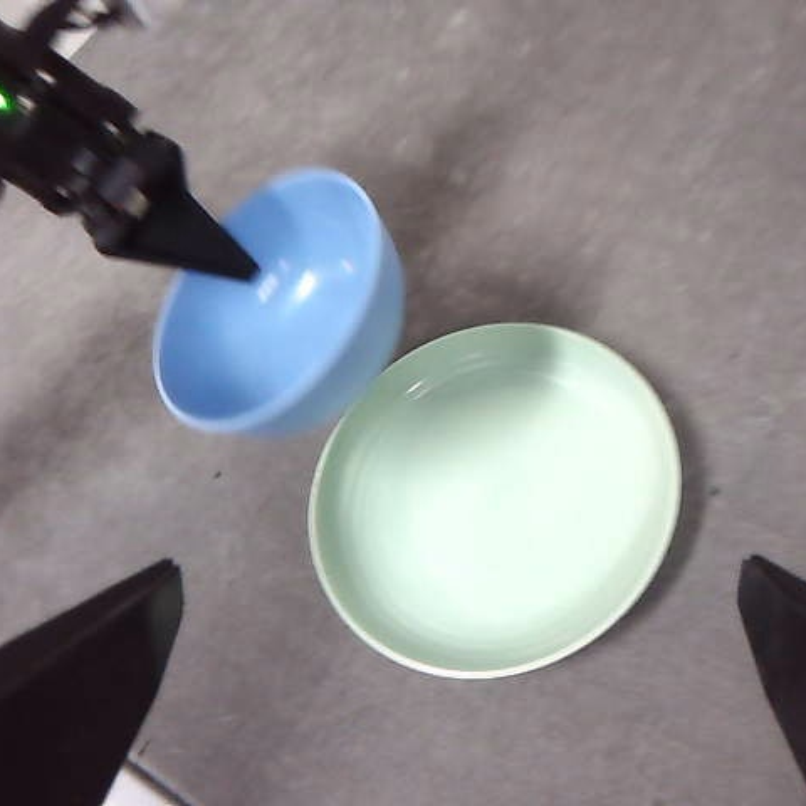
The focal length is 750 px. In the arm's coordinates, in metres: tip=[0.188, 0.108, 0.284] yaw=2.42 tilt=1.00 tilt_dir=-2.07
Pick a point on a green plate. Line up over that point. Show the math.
Green plate: pixel (496, 499)
Going straight down, the gripper lands at: (652, 793)
Gap right in the image ≈ -0.063 m
Gap up in the image ≈ 0.143 m
Image right, in the arm's axes = (cos(yaw), sin(yaw)) = (cos(2.42), sin(2.42)) = (-0.751, 0.661)
Image up, in the arm's axes = (-sin(yaw), cos(yaw)) = (-0.661, -0.751)
Move = gap right × image right + gap up × image up = -0.063 × (-0.751, 0.661) + 0.143 × (-0.661, -0.751) = (-0.047, -0.149) m
Target = tip + move = (0.188, 0.108) + (-0.047, -0.149) = (0.141, -0.041) m
Distance to move = √((-0.047)² + (-0.149)²) = 0.156 m
Lined up to begin with (within 0.02 m)? 0.156 ≥ 0.02, so no
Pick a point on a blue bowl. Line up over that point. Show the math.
Blue bowl: pixel (279, 303)
Going straight down, the gripper lands at: (652, 793)
Gap right in the image ≈ -0.160 m
Gap up in the image ≈ 0.235 m
Image right, in the arm's axes = (cos(yaw), sin(yaw)) = (cos(2.42), sin(2.42)) = (-0.751, 0.661)
Image up, in the arm's axes = (-sin(yaw), cos(yaw)) = (-0.661, -0.751)
Move = gap right × image right + gap up × image up = -0.160 × (-0.751, 0.661) + 0.235 × (-0.661, -0.751) = (-0.035, -0.282) m
Target = tip + move = (0.188, 0.108) + (-0.035, -0.282) = (0.153, -0.174) m
Distance to move = √((-0.035)² + (-0.282)²) = 0.284 m
Lined up to begin with (within 0.02 m)? 0.284 ≥ 0.02, so no
